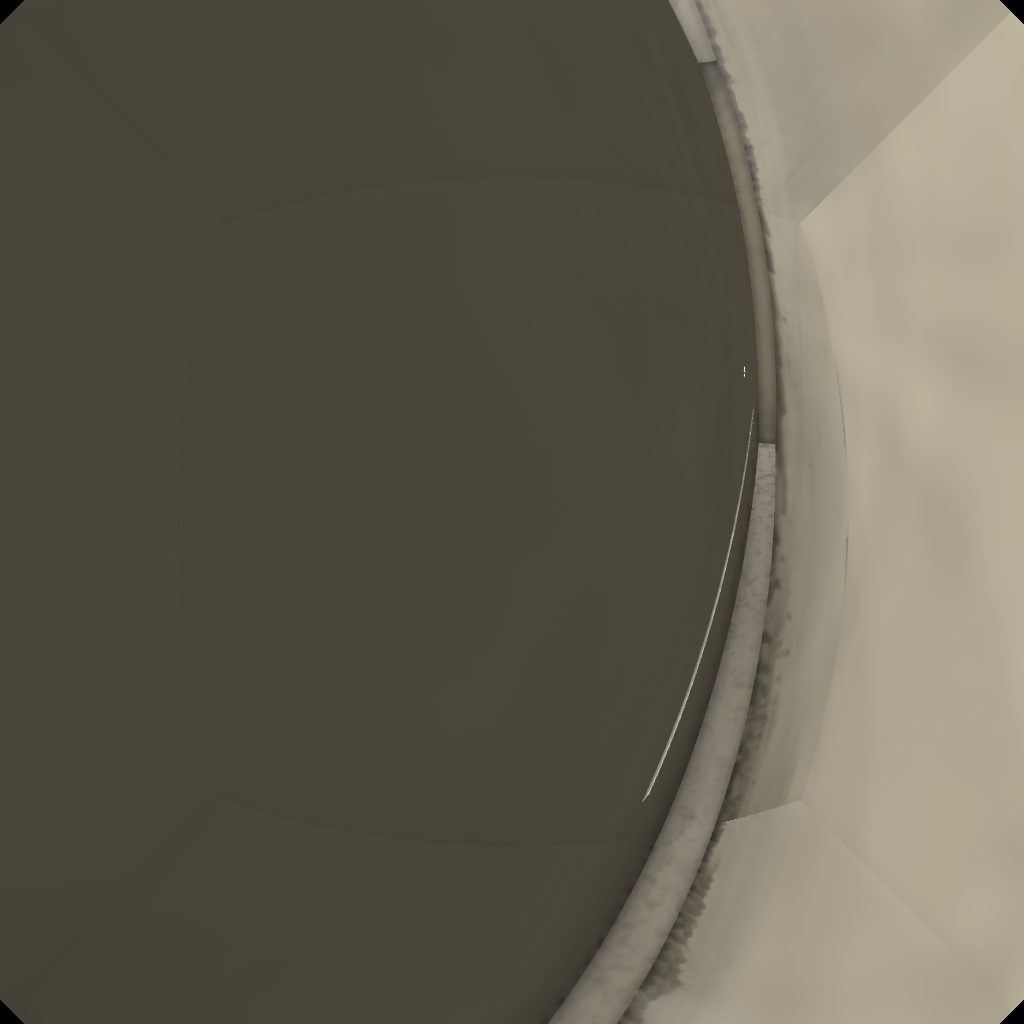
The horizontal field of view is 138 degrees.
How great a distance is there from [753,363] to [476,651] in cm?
200.9

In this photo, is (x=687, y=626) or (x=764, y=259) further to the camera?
(x=764, y=259)

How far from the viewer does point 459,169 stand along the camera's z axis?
0.083 m

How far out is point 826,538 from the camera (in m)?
0.270

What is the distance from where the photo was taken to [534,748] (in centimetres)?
14.4

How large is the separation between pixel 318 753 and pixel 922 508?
0.563 feet

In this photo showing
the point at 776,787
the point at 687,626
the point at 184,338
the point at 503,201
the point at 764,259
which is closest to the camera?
the point at 184,338

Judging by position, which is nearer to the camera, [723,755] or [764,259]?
[723,755]

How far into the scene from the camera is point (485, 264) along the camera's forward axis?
9.6cm

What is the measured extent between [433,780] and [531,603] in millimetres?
61

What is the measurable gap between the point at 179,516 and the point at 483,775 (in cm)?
11.4

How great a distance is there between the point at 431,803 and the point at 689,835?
1011 mm

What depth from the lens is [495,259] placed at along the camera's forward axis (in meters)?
0.099

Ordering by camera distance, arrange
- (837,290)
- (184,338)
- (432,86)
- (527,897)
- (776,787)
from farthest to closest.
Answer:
(776,787), (837,290), (527,897), (432,86), (184,338)

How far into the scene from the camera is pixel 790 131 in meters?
0.203

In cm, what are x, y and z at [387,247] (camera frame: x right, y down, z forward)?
(-2.5, -5.2, 7.1)

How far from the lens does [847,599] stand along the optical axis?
175 mm

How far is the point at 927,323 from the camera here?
2.90 inches

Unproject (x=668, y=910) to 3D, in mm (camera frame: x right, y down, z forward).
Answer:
(329, 839, 573)

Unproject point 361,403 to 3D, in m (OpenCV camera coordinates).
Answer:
(-0.027, -0.020, 0.072)

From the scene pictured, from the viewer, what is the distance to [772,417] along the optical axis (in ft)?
7.972

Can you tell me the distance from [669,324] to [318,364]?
25.4cm
